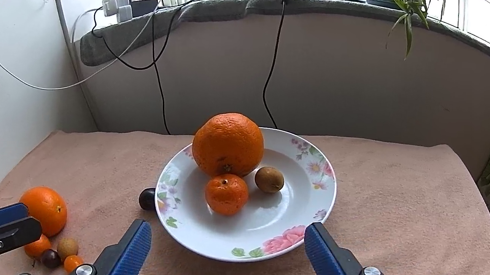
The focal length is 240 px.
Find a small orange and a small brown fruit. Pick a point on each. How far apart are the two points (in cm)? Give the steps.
Small orange: at (225, 190), depth ≈ 21.1 cm
Small brown fruit: at (269, 180), depth ≈ 22.8 cm
Difference across the image ≈ 4.4 cm
Depth difference = 22.8 - 21.1 = 1.7 cm
Distance = √(difference across the image² + depth difference²) = √(4.4² + 1.7²) = 4.7 cm
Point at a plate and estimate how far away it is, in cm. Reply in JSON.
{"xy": [269, 226], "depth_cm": 20.9}
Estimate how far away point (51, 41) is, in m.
0.40
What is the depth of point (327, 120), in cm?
43.3
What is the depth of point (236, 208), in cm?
21.5
